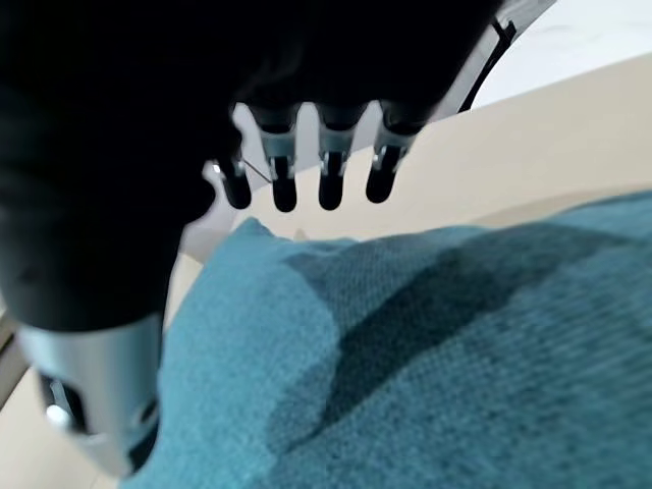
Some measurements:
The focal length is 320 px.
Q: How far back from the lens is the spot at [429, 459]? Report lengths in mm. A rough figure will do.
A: Approximately 67 mm
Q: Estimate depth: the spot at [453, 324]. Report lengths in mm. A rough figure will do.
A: Approximately 80 mm
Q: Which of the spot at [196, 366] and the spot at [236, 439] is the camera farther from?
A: The spot at [196, 366]
